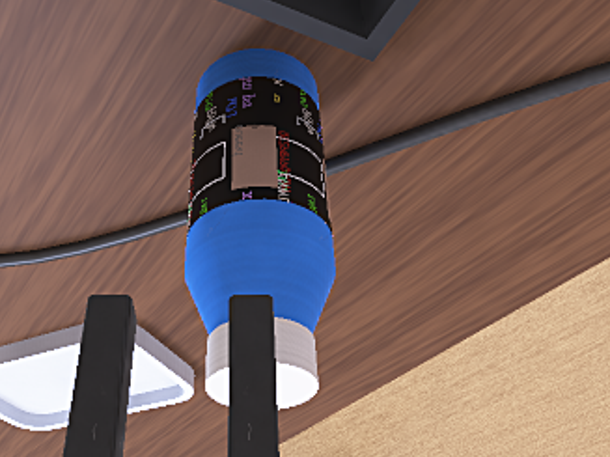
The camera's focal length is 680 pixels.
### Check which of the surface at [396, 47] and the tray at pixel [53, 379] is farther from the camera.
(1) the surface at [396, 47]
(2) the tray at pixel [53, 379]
(2) the tray at pixel [53, 379]

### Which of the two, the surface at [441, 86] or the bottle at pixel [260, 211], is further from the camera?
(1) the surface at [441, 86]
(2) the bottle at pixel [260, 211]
(1) the surface at [441, 86]

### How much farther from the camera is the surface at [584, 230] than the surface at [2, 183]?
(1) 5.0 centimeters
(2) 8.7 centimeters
(1) 5.0 centimeters

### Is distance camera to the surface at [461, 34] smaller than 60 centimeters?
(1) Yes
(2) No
(1) Yes

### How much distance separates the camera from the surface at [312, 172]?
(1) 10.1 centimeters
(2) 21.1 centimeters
(2) 21.1 centimeters

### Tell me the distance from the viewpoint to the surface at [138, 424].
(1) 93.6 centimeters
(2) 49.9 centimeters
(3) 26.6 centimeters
(2) 49.9 centimeters

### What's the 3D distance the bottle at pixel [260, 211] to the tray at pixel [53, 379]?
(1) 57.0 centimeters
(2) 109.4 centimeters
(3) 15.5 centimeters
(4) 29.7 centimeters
(4) 29.7 centimeters

